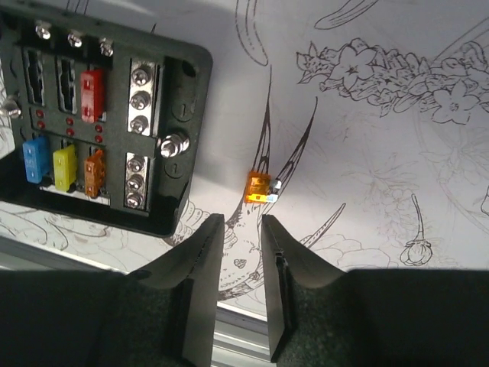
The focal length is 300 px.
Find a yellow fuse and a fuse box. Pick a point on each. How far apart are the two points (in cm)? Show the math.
Yellow fuse: pixel (63, 157), depth ≈ 12.6 cm
Fuse box: pixel (104, 105), depth ≈ 12.2 cm
Difference across the image ≈ 2.8 cm
Depth difference = 12.6 − 12.2 = 0.4 cm
Distance = √(difference across the image² + depth difference²) = √(2.8² + 0.4²) = 2.8 cm
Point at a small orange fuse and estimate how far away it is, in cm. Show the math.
Location: (94, 164)
Edge pixels: (94, 152), (94, 196)
Span in the image = 196 − 152 = 44 px
True span ≈ 2.0 cm
Distance = focal length × true span / span in the image = 300 × 2.0 / 44 = 13.6 cm
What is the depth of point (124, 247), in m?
0.196
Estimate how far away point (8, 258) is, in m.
0.213
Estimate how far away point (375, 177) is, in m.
0.160
